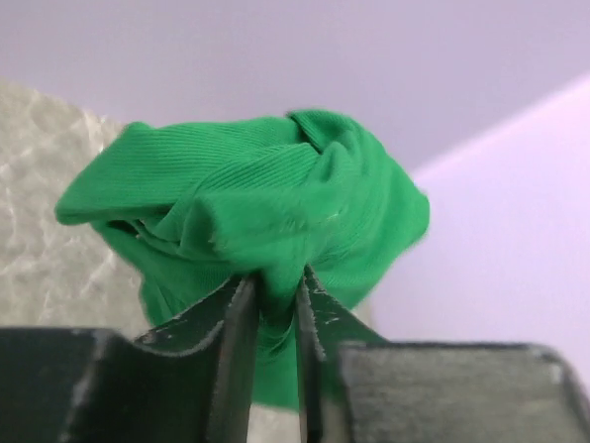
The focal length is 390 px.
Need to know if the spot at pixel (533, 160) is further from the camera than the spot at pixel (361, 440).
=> Yes.
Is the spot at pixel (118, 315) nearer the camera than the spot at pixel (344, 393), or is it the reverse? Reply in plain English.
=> The spot at pixel (344, 393), I think.
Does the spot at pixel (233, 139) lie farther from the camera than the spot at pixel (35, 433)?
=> Yes.
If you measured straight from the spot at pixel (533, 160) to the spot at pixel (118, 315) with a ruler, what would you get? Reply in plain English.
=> About 818mm apart.
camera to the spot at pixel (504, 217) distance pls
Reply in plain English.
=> It's 805mm away.
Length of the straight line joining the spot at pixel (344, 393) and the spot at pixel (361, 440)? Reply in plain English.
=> Estimated: 4mm.
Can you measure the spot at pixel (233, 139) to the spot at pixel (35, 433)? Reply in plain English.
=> About 129mm, straight-line.
